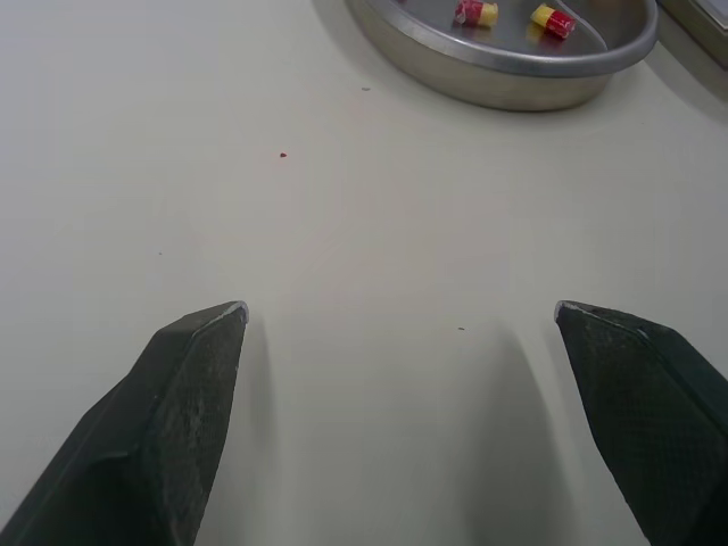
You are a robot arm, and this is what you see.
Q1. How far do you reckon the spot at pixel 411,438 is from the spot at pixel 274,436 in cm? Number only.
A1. 3

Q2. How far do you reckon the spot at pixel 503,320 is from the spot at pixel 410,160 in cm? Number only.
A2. 6

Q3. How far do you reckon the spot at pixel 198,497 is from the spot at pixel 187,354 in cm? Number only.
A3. 2

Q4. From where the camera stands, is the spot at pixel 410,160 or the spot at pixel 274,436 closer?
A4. spot at pixel 274,436

